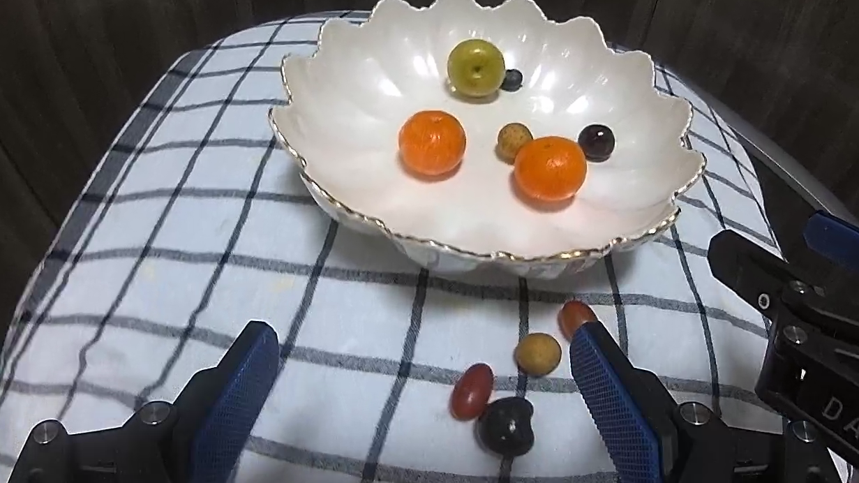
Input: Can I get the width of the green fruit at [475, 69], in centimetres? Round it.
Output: about 5 cm
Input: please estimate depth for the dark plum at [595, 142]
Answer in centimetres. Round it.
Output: about 29 cm
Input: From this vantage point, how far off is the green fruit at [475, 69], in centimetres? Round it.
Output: about 32 cm
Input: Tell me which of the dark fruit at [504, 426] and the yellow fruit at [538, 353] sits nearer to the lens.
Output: the dark fruit
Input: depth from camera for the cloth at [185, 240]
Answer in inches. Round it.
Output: about 10 in
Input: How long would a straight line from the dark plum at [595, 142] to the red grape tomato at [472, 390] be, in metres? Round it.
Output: about 0.20 m
